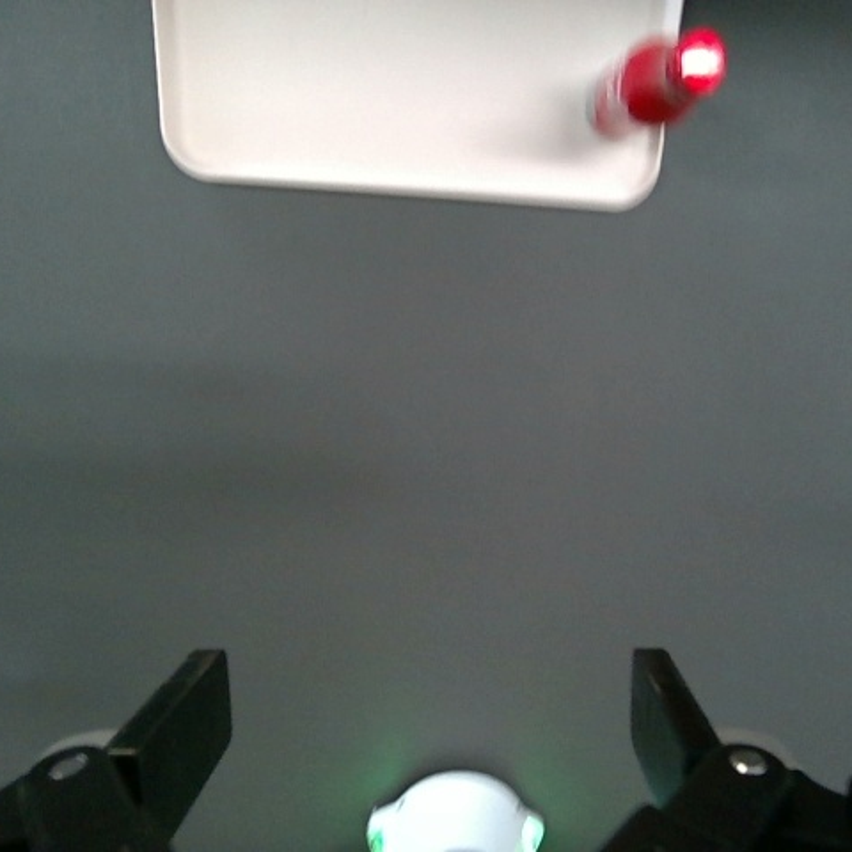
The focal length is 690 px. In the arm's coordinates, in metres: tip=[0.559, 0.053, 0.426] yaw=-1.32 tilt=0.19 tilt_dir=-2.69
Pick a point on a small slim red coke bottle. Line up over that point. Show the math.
Small slim red coke bottle: pixel (659, 82)
Where the gripper would land: (435, 332)
Offset right in the image: about 0.132 m
Offset up in the image: about 0.162 m
Image right, in the arm's axes = (cos(yaw), sin(yaw)) = (cos(-1.32), sin(-1.32)) = (0.248, -0.969)
Image up, in the arm's axes = (-sin(yaw), cos(yaw)) = (0.969, 0.248)
Move = offset right * image right + offset up * image up = 0.132 * (0.248, -0.969) + 0.162 * (0.969, 0.248) = (0.190, -0.088) m
Target = tip + move = (0.559, 0.053) + (0.190, -0.088) = (0.749, -0.035) m
Length of the move = sqrt(0.190^2 + (-0.088)^2) = 0.209 m
Lined up to begin with (within 0.02 m)? 0.209 >= 0.02, so no
